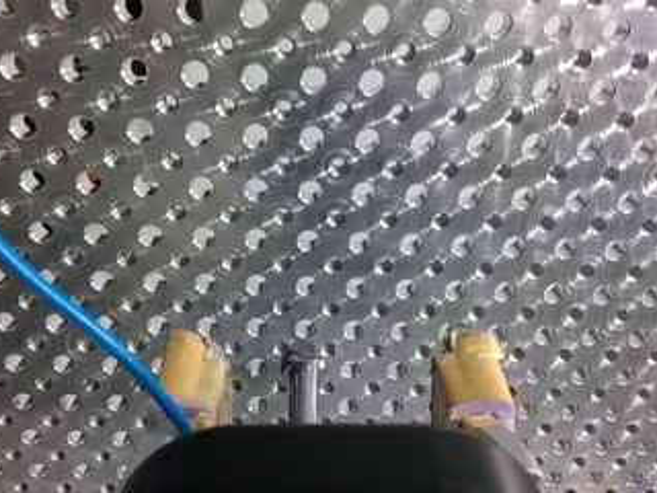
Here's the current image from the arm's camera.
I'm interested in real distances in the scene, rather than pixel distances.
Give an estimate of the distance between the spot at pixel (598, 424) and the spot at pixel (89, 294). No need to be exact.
About 23 cm.
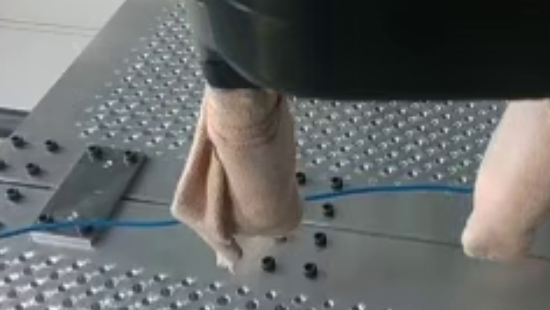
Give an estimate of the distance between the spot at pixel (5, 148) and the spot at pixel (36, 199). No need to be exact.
About 7 cm.
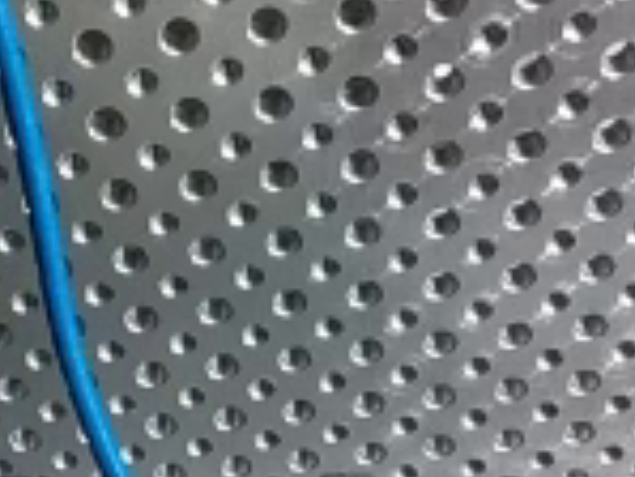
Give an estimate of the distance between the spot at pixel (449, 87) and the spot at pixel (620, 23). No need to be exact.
About 4 cm.
